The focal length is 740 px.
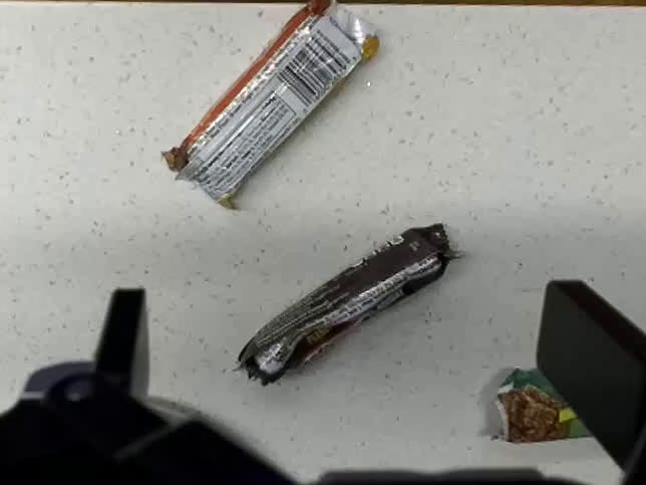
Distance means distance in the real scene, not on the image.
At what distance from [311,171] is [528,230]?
0.131 meters

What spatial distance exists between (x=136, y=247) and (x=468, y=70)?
20.5 cm

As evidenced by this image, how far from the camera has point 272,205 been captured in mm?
411

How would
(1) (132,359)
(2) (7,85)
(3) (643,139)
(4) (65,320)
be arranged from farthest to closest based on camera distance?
(3) (643,139) → (4) (65,320) → (2) (7,85) → (1) (132,359)

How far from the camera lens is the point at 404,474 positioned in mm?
470

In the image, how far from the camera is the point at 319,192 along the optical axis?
0.414m

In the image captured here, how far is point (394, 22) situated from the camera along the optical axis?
0.401 meters

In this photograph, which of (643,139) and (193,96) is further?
(643,139)

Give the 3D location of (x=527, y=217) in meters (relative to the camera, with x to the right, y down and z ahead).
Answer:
(0.114, -0.014, 0.444)

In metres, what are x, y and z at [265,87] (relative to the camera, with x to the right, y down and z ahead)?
(-0.029, -0.078, 0.369)

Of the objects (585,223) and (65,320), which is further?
(585,223)

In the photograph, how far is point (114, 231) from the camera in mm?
395

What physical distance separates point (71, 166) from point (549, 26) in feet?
0.879

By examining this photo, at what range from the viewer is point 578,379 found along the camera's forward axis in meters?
0.155

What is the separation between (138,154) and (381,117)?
0.134 m

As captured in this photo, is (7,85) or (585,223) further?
(585,223)

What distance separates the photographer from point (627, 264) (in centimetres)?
46.4

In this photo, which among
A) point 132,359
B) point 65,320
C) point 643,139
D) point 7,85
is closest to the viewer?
point 132,359

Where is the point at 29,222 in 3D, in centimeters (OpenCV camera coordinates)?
(-16.0, -1.1, 38.3)

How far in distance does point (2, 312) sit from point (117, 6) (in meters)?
0.179

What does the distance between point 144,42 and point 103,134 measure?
0.053m

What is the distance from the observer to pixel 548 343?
169 millimetres

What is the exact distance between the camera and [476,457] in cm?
47.8
